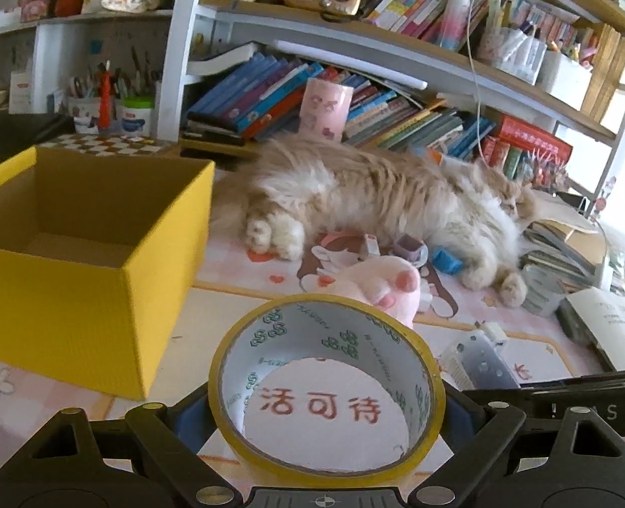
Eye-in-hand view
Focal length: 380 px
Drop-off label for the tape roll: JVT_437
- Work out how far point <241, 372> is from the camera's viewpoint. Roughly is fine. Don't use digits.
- Fourteen centimetres
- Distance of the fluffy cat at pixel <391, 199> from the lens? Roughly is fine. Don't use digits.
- Fifty-three centimetres
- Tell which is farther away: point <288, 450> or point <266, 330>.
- Point <288, 450>
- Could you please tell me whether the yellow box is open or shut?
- The yellow box is open at the top.
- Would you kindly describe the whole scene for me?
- A gripper holds a roll of tape above a desk with a pink and white patterned covering. A fluffy cat lies across the back of the desk near a small pink figure, with a yellow box to the left. Behind the cat are shelves filled with books and stationery.
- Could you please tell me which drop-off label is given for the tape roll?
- It is JVT_437.
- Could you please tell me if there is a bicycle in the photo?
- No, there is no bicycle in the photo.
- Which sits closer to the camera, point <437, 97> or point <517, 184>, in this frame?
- Point <517, 184>
